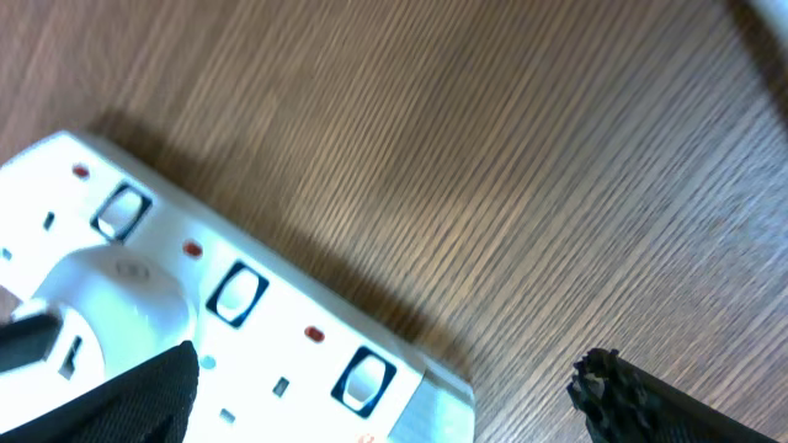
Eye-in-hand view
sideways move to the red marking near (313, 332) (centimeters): 3 to the left
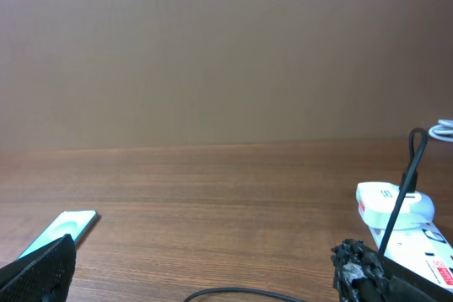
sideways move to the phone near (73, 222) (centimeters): 21 to the left
